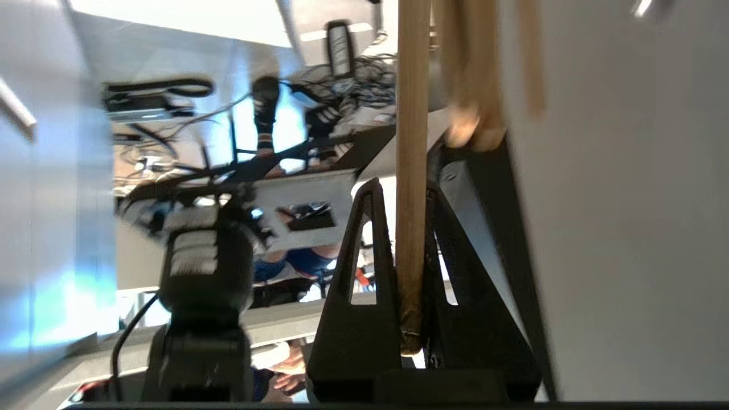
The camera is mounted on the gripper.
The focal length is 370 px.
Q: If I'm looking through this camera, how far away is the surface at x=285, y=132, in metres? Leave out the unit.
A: 1.651
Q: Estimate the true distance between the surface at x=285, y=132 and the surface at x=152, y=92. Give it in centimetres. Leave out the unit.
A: 54.9
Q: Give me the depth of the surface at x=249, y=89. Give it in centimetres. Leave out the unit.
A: 133.9
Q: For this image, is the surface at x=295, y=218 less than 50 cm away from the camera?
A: Yes
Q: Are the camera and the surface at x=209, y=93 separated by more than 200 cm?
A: No
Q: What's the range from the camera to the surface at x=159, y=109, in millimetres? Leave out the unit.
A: 1308
